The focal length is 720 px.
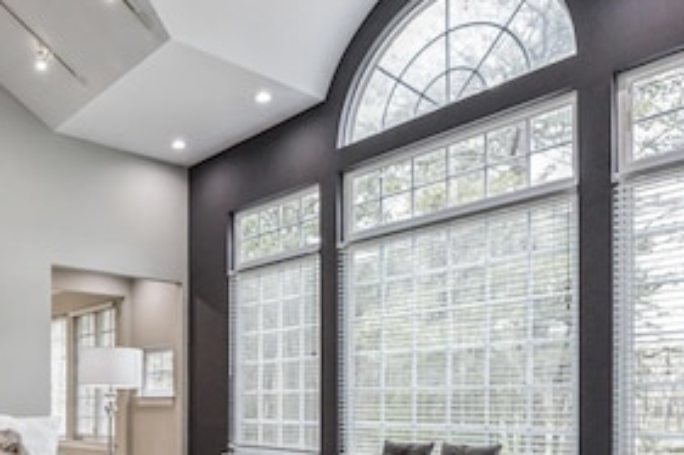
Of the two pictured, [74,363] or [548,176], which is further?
[74,363]

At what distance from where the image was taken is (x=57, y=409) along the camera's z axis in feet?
25.3

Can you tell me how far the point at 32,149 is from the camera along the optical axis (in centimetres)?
569

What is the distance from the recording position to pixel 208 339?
21.7 feet

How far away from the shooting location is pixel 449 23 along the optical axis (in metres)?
5.37

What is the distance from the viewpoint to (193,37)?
4699 mm

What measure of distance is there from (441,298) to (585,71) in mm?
1534

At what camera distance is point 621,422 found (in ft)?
13.5

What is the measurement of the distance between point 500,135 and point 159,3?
7.36 feet

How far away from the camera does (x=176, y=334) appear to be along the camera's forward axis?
6.84m

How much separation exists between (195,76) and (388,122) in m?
1.44

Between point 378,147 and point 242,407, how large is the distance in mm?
2545

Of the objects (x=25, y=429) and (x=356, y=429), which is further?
(x=356, y=429)

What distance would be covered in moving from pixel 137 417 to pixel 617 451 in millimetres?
4721

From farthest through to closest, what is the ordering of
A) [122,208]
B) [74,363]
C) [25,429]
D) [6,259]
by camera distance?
[74,363] > [122,208] > [6,259] > [25,429]

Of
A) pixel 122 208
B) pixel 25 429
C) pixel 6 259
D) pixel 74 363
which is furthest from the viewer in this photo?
pixel 74 363

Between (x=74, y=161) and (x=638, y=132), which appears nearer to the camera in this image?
(x=638, y=132)

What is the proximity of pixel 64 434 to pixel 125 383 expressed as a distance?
133 inches

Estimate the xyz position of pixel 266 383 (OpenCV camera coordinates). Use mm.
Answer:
(-657, 1355, 6147)

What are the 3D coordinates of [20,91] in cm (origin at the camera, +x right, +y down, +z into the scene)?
(-255, -110, 553)

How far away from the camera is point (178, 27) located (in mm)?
4583

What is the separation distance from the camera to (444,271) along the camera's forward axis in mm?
5041

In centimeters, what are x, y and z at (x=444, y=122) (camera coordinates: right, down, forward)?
(62, -65, 515)
